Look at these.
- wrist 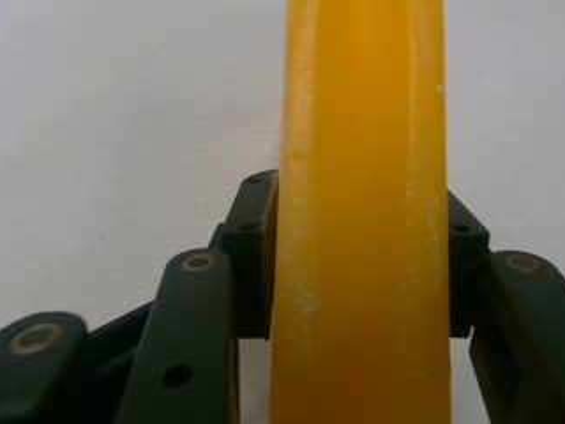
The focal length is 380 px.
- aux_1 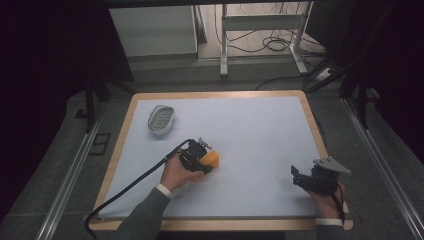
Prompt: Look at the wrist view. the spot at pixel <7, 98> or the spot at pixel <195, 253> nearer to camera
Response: spot at pixel <195, 253>

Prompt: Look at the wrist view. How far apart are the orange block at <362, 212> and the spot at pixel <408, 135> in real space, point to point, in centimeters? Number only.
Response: 1.8

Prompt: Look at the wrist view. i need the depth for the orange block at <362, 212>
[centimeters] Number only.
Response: 7.1

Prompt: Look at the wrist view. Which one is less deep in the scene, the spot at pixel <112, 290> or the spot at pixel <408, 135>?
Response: spot at pixel <408, 135>

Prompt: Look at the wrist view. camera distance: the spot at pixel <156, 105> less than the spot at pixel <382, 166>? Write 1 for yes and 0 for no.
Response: 0

